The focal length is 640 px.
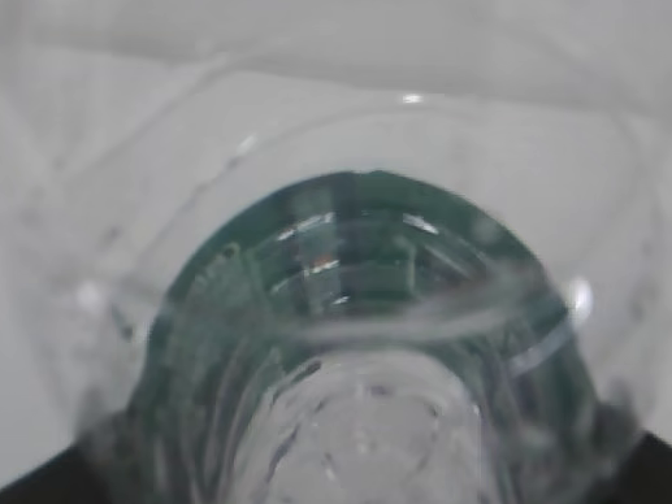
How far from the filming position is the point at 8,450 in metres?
0.249

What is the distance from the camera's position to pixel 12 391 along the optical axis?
264 millimetres

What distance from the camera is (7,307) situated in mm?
289

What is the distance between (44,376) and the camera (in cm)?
27.0

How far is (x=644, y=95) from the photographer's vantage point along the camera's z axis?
38.3 centimetres

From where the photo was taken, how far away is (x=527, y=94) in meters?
0.393

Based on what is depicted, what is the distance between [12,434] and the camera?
253 millimetres

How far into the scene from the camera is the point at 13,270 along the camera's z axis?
0.302m
